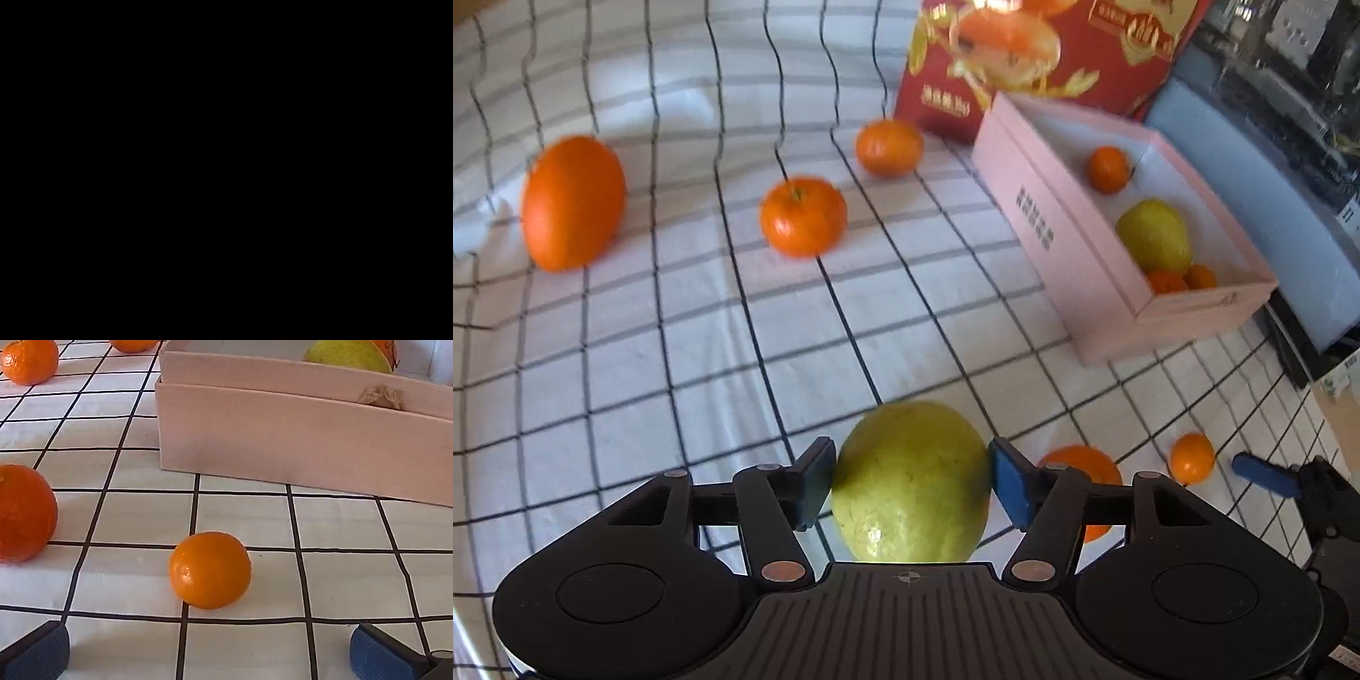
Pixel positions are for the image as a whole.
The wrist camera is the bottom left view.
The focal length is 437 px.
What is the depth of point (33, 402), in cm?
30.3
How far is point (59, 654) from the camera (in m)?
0.120
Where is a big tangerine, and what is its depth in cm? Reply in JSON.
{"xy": [7, 513], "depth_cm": 16.5}
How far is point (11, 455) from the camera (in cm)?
25.0
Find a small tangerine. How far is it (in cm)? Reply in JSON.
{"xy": [210, 569], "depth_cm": 15.4}
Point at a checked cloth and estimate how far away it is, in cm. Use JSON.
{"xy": [321, 575], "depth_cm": 18.0}
